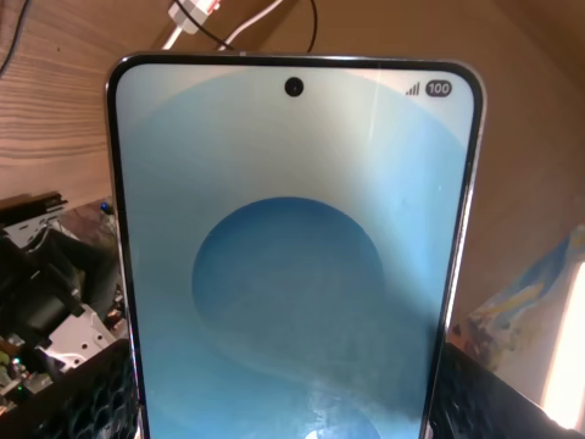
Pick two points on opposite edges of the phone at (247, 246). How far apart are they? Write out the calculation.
True size: about 6.8 cm
Endpoints: (121, 246), (461, 246)
Size in the image = 461 - 121 = 340 px
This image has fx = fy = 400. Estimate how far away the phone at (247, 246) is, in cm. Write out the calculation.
Distance from the camera = focal length * true size / size in the image = 400 * 6.8 / 340 = 8.0 cm
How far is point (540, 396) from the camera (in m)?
2.440
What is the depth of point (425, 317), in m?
0.084
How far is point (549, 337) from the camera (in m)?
2.566
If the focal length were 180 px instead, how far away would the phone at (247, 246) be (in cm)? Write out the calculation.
Distance from the camera = focal length * true size / size in the image = 180 * 6.8 / 340 = 3.6 cm
